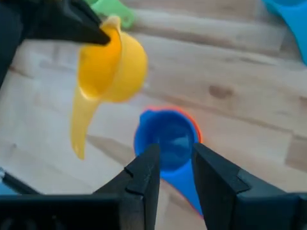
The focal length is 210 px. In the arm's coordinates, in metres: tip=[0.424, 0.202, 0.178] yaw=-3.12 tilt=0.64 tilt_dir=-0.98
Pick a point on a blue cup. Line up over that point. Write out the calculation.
Blue cup: pixel (166, 141)
Where the gripper would land: (217, 151)
Gap right in the image ≈ -0.066 m
Gap up in the image ≈ 0.014 m
Image right, in the arm's axes = (cos(yaw), sin(yaw)) = (cos(-3.12), sin(-3.12)) = (-1.000, -0.022)
Image up, in the arm's axes = (-sin(yaw), cos(yaw)) = (0.022, -1.000)
Move = gap right * image right + gap up * image up = -0.066 * (-1.000, -0.022) + 0.014 * (0.022, -1.000) = (0.066, -0.013) m
New position = tip + move = (0.424, 0.202) + (0.066, -0.013) = (0.490, 0.189) m
Distance to move = sqrt(0.066^2 + (-0.013)^2) = 0.067 m
Lined up already (within 0.02 m)? 0.067 >= 0.02, so no
